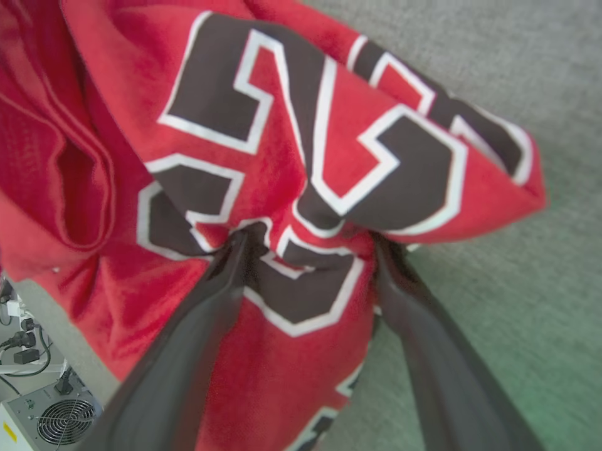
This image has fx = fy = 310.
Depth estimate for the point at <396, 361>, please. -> roughly 3.4 inches
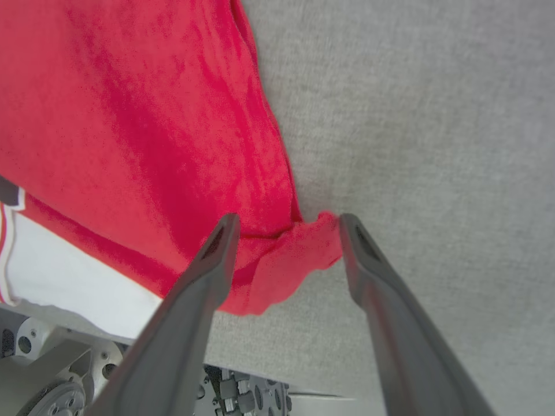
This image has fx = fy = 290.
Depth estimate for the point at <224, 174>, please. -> roughly 5.3 inches
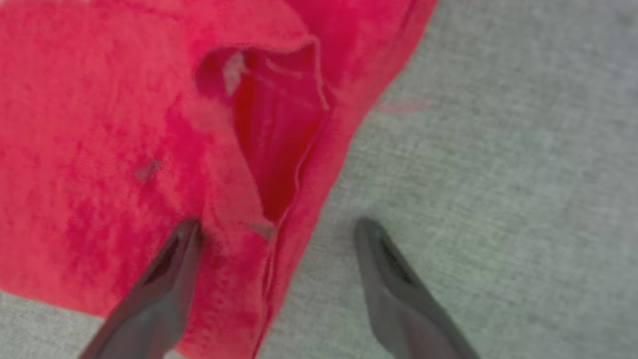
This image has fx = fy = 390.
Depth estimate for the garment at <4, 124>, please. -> roughly 3.5 inches
